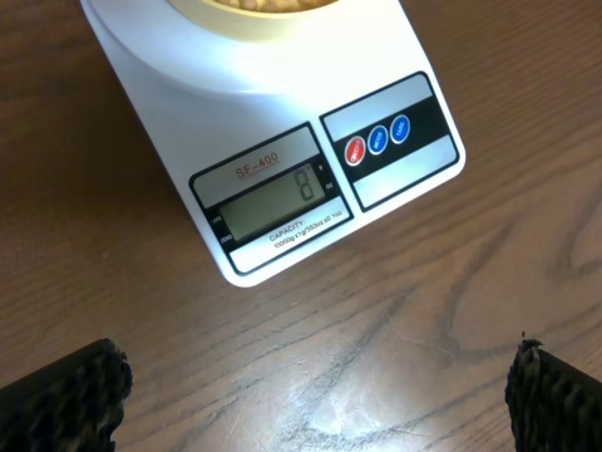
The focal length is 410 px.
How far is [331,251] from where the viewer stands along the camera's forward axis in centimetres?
22.9

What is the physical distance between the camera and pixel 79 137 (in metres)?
0.211

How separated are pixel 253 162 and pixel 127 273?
3.35 inches

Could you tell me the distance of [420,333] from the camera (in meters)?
0.234

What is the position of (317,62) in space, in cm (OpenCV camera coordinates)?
(0.9, -8.2, 20.5)

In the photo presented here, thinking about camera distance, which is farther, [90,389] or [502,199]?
[502,199]

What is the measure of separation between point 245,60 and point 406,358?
181 mm

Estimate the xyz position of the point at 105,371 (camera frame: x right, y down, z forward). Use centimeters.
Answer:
(-4.3, 3.2, 9.2)

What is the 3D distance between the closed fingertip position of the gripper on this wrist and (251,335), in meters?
0.130

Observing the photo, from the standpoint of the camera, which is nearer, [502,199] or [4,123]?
[4,123]

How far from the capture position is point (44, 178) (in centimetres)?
20.7

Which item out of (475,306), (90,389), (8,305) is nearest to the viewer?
(90,389)

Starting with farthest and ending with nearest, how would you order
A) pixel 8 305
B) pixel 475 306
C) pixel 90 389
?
pixel 475 306 → pixel 8 305 → pixel 90 389

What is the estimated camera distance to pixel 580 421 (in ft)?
0.236

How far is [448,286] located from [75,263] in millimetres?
203

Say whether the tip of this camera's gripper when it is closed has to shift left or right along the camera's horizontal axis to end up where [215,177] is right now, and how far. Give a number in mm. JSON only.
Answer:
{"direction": "left", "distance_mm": 46}

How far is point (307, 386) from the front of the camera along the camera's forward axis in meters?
0.222

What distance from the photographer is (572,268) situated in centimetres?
25.4

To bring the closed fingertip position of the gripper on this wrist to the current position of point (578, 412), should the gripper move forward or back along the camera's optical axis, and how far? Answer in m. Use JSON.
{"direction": "back", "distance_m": 0.023}

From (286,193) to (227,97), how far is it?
54 millimetres

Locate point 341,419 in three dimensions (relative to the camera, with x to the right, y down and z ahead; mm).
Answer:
(23, 107, 224)

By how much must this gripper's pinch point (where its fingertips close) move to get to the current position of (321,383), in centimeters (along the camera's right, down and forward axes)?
(0.7, 5.3, 12.8)

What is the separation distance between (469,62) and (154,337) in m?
0.244

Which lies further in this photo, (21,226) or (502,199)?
(502,199)

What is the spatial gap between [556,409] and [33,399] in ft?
0.319

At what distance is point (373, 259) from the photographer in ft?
0.762

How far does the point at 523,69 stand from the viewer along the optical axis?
25.7 centimetres
